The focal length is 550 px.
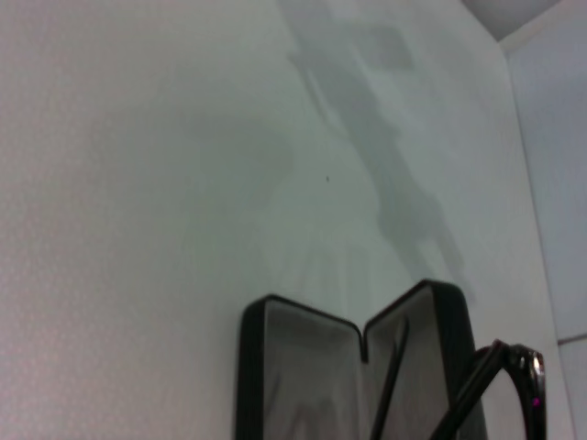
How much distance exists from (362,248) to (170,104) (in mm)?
132

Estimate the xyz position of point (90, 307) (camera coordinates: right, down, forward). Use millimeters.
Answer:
(-72, 30, 192)

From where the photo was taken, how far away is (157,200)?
0.750 ft

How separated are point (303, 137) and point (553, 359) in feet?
0.947

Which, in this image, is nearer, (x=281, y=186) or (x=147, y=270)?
(x=147, y=270)

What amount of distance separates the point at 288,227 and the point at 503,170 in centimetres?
29.8

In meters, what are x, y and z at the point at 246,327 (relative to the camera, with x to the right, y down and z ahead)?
(-0.023, 0.045, 0.235)

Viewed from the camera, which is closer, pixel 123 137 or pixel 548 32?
pixel 123 137

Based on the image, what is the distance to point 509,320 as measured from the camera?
16.06 inches

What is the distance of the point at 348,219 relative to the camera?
0.316m

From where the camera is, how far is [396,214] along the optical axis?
35.4 centimetres

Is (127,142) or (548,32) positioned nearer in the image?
(127,142)

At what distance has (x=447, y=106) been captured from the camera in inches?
18.79

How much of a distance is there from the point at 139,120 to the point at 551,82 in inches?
18.93

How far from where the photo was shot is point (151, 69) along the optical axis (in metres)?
0.257

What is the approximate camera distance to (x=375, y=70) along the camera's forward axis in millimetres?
414

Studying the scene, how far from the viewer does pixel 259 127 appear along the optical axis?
0.293 meters
